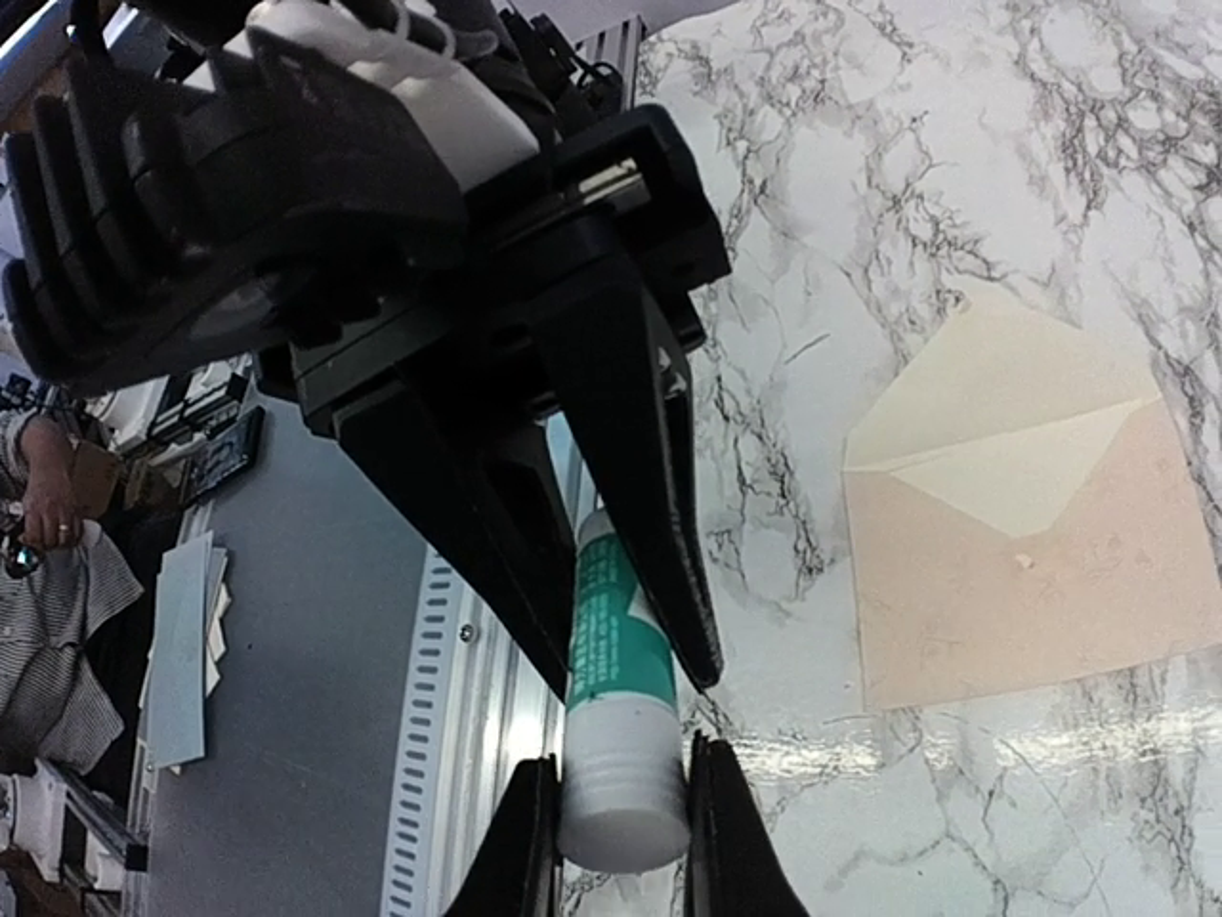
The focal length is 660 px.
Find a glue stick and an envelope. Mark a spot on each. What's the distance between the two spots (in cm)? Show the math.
Glue stick: pixel (625, 791), depth ~ 7.9 cm
Envelope: pixel (1033, 549), depth ~ 23.1 cm
Offset across the image ~ 17.9 cm
Depth offset = 23.1 - 7.9 = 15.2 cm
Straight-line distance = sqrt(offset across the image**2 + depth offset**2) = sqrt(17.9**2 + 15.2**2) = 23.5 cm
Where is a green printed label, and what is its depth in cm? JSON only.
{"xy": [621, 650], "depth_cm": 10.7}
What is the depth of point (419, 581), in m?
0.41
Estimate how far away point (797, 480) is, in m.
0.30
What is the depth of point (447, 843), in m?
0.32
